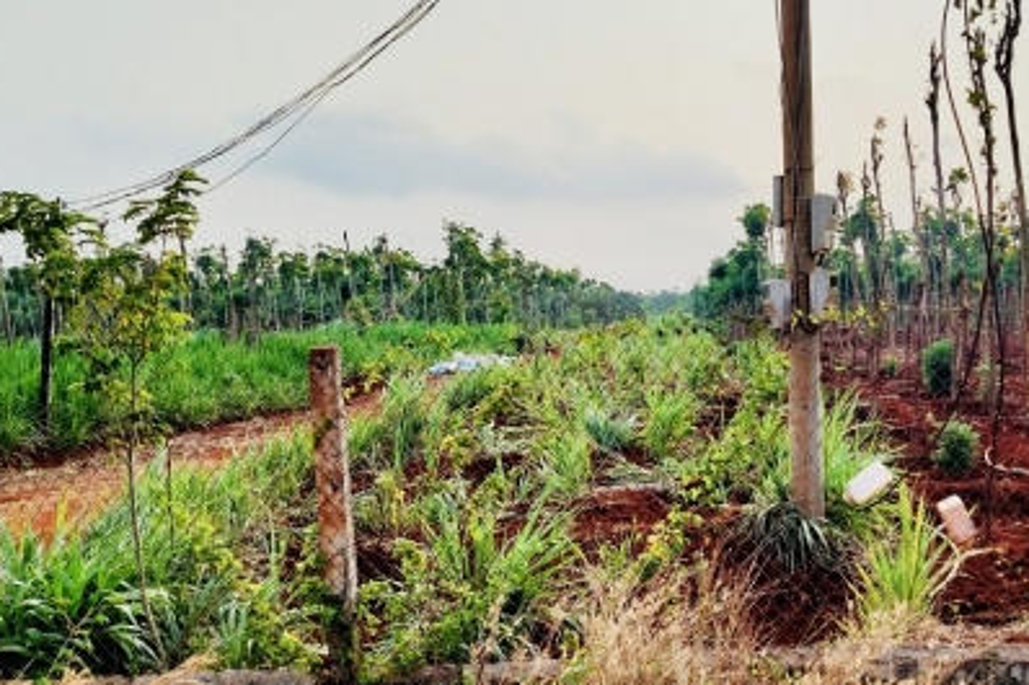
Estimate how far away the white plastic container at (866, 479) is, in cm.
404.3
